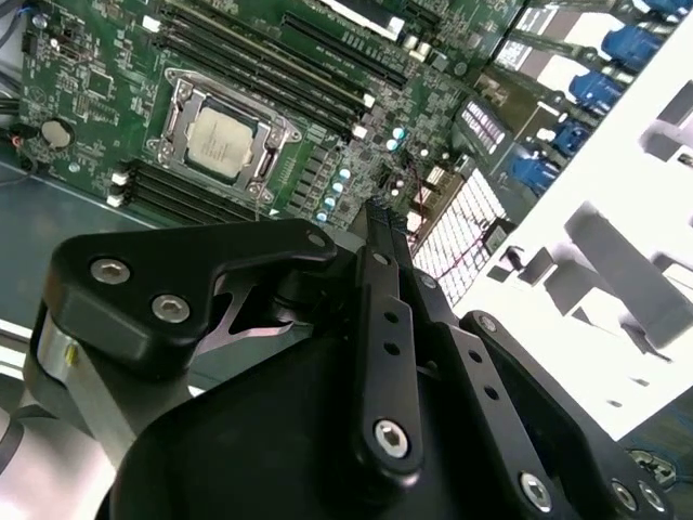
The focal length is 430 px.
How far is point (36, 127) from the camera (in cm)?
31.8
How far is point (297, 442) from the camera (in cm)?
6.5
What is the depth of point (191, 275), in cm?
8.1
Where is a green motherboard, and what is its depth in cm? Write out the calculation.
Position in the image: (181, 111)
Edges: (21, 114), (455, 114)
Size in pixels = 455 - 21 = 434 px
Real size: about 31.8 cm
Depth = focal length * real size / size in pixels = 430 * 31.8 / 434 = 31.5 cm
